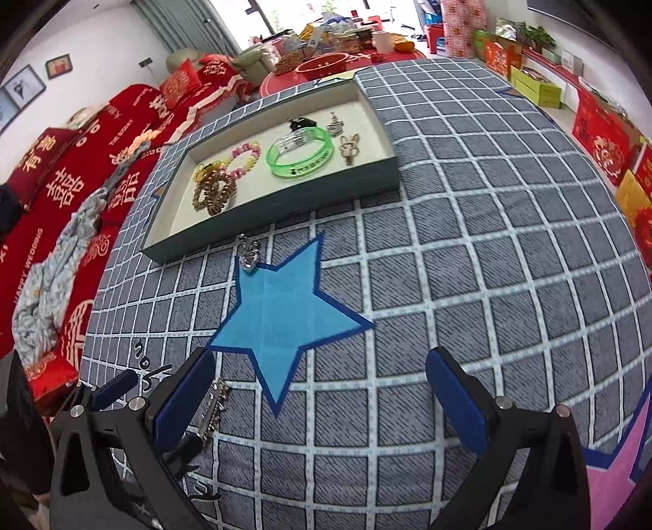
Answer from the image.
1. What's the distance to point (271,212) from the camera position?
Somewhere near 21.0cm.
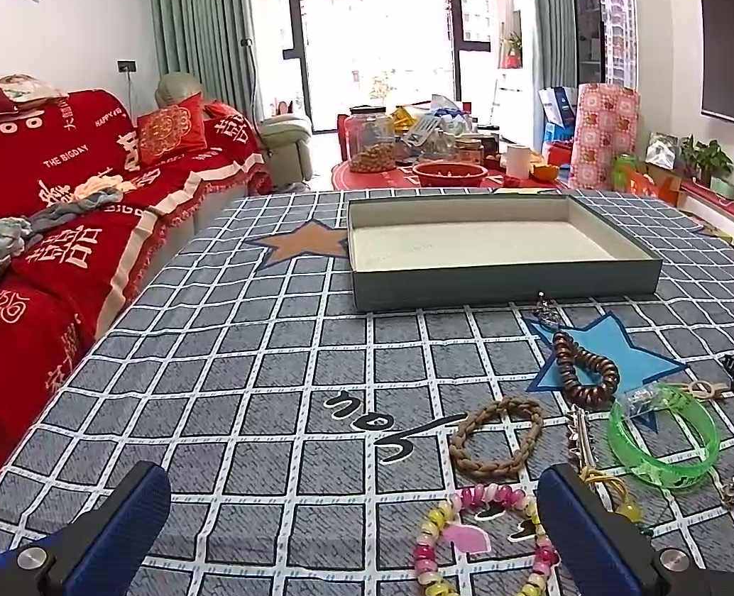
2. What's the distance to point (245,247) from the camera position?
Somewhere near 50.4cm.
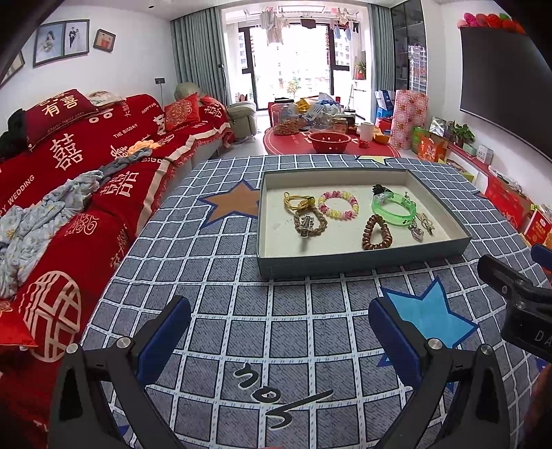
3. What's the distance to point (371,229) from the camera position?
Somewhere near 25.3cm.
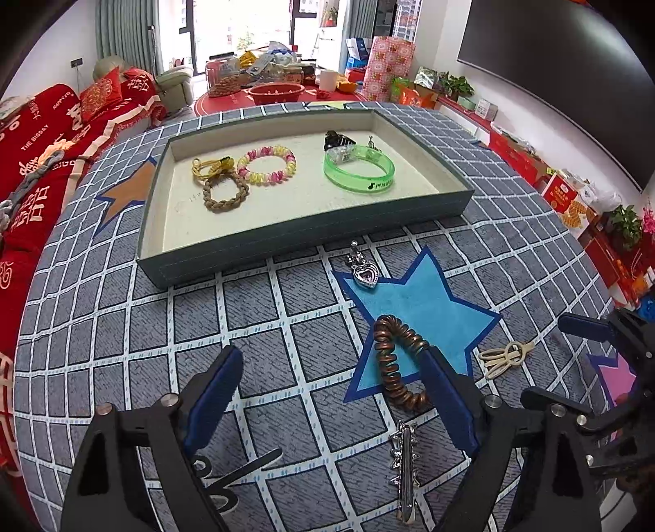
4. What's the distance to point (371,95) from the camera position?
Somewhere near 200.7cm.
